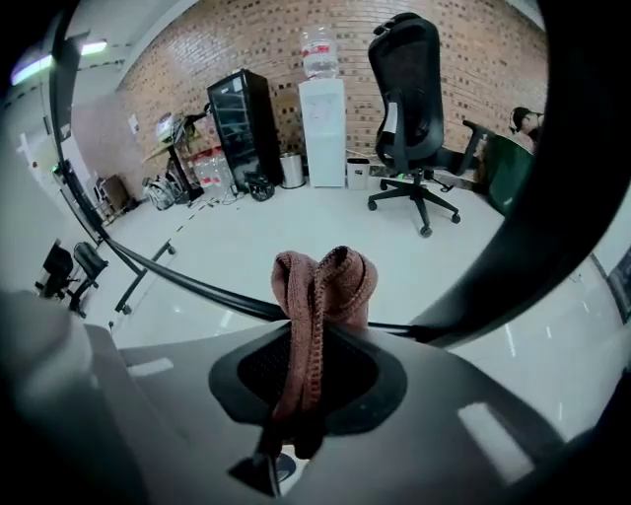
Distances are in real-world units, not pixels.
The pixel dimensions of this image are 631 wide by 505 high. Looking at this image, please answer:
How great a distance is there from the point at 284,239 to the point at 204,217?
0.837m

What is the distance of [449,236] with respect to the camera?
0.642 m

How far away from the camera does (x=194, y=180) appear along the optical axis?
5.345 feet

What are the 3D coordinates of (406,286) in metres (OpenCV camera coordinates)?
(0.357, 0.141, 0.497)

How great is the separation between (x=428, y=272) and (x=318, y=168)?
97.0cm

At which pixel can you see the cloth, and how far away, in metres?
[325,282], 0.104 metres

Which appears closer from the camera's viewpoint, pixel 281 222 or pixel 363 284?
pixel 363 284

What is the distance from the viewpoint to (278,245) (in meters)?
0.736

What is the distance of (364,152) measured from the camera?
1.158 meters

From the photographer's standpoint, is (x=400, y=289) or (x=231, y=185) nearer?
(x=400, y=289)

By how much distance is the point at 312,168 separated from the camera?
104.5cm

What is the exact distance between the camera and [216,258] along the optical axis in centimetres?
71.7

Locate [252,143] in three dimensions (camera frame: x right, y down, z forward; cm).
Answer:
(-43.9, -79.0, 93.9)

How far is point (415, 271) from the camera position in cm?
53.5

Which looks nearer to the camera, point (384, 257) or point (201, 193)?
point (384, 257)

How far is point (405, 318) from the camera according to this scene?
418mm

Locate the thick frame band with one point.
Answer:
(563, 179)

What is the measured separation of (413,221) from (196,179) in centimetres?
244.8

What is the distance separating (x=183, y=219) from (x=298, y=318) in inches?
63.18
